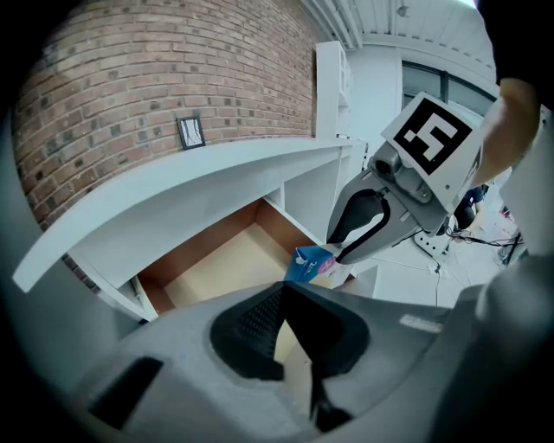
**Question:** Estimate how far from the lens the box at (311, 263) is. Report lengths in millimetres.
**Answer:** 132mm

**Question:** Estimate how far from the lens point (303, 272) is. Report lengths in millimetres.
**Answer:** 133mm

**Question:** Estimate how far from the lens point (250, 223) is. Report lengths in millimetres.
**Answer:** 353mm

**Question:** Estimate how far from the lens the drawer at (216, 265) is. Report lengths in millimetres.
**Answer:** 266mm

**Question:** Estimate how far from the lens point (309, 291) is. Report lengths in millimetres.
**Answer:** 92mm

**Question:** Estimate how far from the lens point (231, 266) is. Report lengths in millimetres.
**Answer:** 277mm

